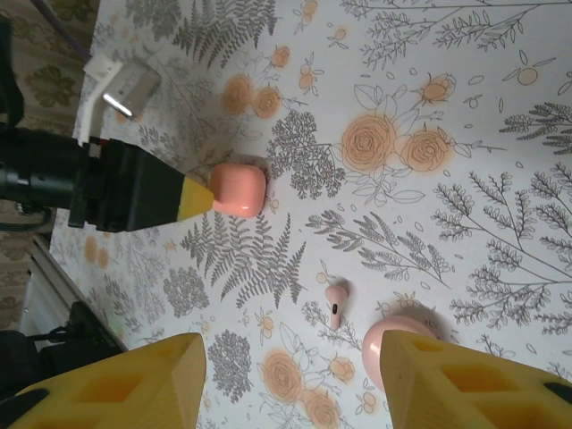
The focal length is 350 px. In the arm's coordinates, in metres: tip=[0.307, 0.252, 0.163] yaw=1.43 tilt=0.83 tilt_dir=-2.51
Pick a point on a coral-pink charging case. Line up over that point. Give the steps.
Coral-pink charging case: pixel (237, 185)
Going straight down, the gripper lands at: (440, 294)
Gap right in the picture: about -0.149 m
Gap up in the picture: about 0.083 m
Picture right, in the arm's axes = (cos(yaw), sin(yaw)) = (cos(1.43), sin(1.43)) = (0.140, 0.990)
Picture up, in the arm's axes = (-sin(yaw), cos(yaw)) = (-0.990, 0.140)
Move = gap right * picture right + gap up * picture up = -0.149 * (0.140, 0.990) + 0.083 * (-0.990, 0.140) = (-0.103, -0.136) m
Target = tip + move = (0.307, 0.252) + (-0.103, -0.136) = (0.204, 0.116) m
Length of the move = sqrt((-0.103)^2 + (-0.136)^2) = 0.171 m
Already lined up (within 0.02 m)? 0.171 >= 0.02, so no
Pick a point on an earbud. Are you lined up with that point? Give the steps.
Earbud: pixel (336, 294)
Going straight down, the gripper lands at: (440, 294)
Gap right in the picture: about -0.066 m
Gap up in the picture: about -0.003 m
Picture right, in the arm's axes = (cos(yaw), sin(yaw)) = (cos(1.43), sin(1.43)) = (0.140, 0.990)
Picture up, in the arm's axes = (-sin(yaw), cos(yaw)) = (-0.990, 0.140)
Move = gap right * picture right + gap up * picture up = -0.066 * (0.140, 0.990) + (-0.003) * (-0.990, 0.140) = (-0.006, -0.066) m
Target = tip + move = (0.307, 0.252) + (-0.006, -0.066) = (0.301, 0.186) m
Length of the move = sqrt((-0.006)^2 + (-0.066)^2) = 0.066 m
Lined up (within 0.02 m)? 0.066 >= 0.02, so no
